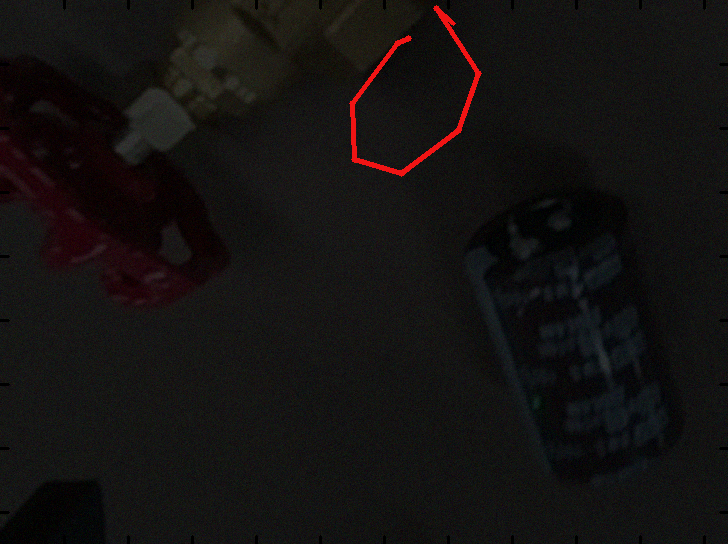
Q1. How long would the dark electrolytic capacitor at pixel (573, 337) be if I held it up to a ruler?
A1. At full length, the dark electrolytic capacitor at pixel (573, 337) measures close to 5.3 cm.

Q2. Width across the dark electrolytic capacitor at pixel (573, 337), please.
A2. To grasp the dark electrolytic capacitor at pixel (573, 337), the gripper must open about 2.8 cm.

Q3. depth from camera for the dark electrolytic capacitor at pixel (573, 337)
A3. The dark electrolytic capacitor at pixel (573, 337) appears at a camera distance of 20.3 cm.

